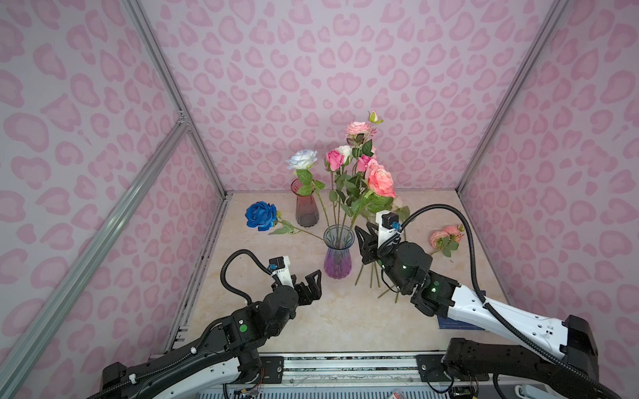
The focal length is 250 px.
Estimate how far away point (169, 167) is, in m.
0.894
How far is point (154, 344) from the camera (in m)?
0.801
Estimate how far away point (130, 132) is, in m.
0.714
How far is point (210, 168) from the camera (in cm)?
113.1
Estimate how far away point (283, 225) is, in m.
0.660
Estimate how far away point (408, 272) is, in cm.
51.1
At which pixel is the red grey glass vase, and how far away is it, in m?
(307, 212), 1.033 m
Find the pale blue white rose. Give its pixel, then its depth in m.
(302, 160), 0.684 m
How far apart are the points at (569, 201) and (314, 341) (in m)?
0.870
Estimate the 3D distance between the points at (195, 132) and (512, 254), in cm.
131.3
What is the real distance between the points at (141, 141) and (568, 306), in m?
1.354
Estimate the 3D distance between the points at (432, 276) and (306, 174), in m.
0.417
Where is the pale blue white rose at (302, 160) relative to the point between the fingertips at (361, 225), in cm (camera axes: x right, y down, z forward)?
-16.3, -18.0, -0.8
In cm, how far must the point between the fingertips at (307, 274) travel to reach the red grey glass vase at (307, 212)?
34.1
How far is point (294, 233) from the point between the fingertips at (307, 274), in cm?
14.9
